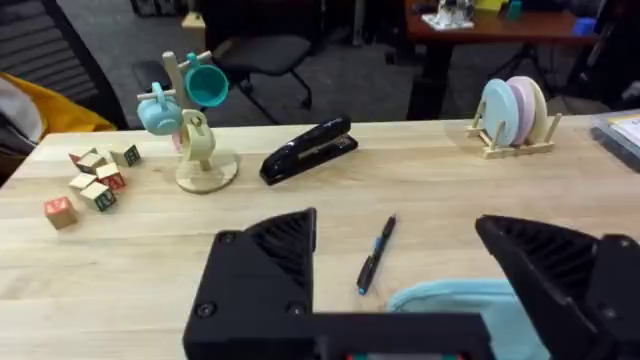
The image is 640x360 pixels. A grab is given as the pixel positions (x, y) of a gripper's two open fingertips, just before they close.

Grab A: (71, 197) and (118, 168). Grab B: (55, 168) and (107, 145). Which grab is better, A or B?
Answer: A

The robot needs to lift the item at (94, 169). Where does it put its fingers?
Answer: [[69, 196], [125, 170]]

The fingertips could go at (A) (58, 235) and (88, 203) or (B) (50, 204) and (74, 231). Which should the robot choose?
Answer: B

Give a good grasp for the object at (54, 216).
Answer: [[44, 223], [84, 210]]

